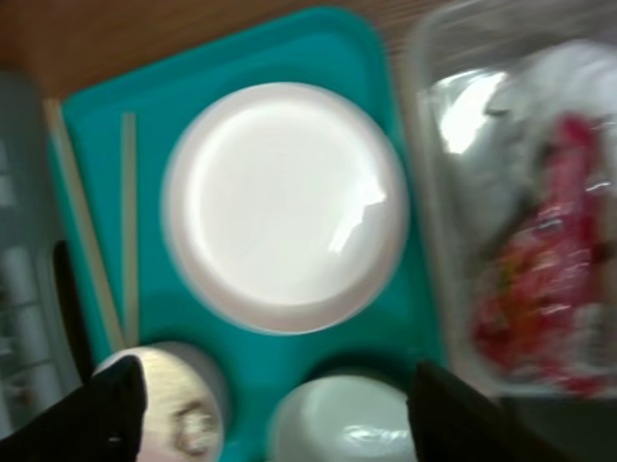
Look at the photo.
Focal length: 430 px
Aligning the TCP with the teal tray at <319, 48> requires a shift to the right.
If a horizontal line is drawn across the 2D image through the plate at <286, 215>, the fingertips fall below it.
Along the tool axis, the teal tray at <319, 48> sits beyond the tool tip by 26 centimetres.
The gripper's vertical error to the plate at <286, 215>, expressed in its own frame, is 6 centimetres down.
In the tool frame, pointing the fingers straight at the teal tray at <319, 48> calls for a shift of 3 centimetres to the right and 6 centimetres up.
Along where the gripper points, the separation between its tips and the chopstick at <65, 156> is 31 centimetres.
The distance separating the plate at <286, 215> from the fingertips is 24 centimetres.
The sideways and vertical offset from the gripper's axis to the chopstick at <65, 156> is 19 centimetres to the left and 4 centimetres down.
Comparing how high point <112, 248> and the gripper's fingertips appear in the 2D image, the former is higher.
